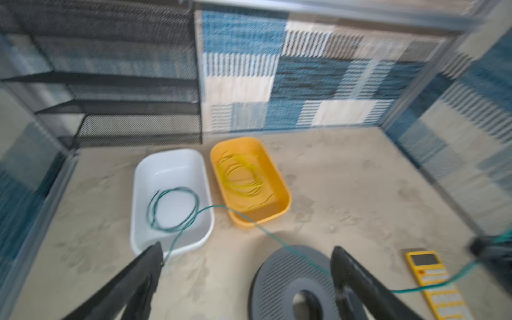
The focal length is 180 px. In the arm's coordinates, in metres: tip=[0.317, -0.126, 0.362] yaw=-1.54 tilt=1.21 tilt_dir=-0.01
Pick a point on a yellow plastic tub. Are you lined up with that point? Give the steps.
Yellow plastic tub: pixel (255, 191)
Spot straight below the gripper: (224, 310)
Error right in the image ~ 0.070 m
Error up in the image ~ 0.248 m
Image right, in the arm's axes = (cos(yaw), sin(yaw)) = (cos(-1.54), sin(-1.54)) = (0.031, -1.000)
Image up, in the arm's axes = (-sin(yaw), cos(yaw)) = (1.000, 0.031)
Move = error right * image right + error up * image up = 0.070 * (0.031, -1.000) + 0.248 * (1.000, 0.031) = (0.250, -0.062) m
Goal = tip + move = (0.317, -0.126) + (0.250, -0.062) = (0.567, -0.188) m
Length of the move = sqrt(0.250**2 + (-0.062)**2) = 0.258 m
Lined up (within 0.02 m)? 0.258 >= 0.02, so no
